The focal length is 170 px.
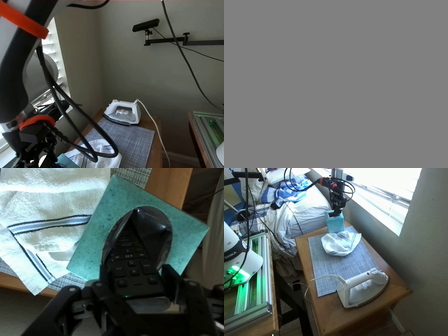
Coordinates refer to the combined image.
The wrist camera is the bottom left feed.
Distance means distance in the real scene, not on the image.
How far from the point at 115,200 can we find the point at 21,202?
0.170 m

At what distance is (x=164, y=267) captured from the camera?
0.517ft

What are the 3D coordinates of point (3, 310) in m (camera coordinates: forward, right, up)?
(0.315, -0.205, -0.111)

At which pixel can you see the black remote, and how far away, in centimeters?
[135, 277], 14.6 centimeters

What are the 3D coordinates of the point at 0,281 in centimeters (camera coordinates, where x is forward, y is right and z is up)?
(30.4, -20.3, -5.4)

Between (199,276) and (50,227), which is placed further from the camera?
(199,276)

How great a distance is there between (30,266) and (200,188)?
2.366 feet

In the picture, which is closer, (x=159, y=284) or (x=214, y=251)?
(x=159, y=284)

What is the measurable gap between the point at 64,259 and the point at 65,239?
0.122 ft

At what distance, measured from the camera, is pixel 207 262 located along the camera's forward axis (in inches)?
23.81

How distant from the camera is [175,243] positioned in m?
0.178

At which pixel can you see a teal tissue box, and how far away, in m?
(92, 245), 0.177 m

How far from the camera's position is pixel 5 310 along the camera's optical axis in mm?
316

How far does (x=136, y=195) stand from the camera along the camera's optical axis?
0.171 meters

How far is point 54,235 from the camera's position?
0.252 meters

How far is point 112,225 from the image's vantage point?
0.174 meters

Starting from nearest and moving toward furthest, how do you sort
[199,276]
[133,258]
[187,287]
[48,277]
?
[187,287] < [133,258] < [48,277] < [199,276]

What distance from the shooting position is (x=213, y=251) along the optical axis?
0.583 metres

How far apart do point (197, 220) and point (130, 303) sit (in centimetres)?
11.0
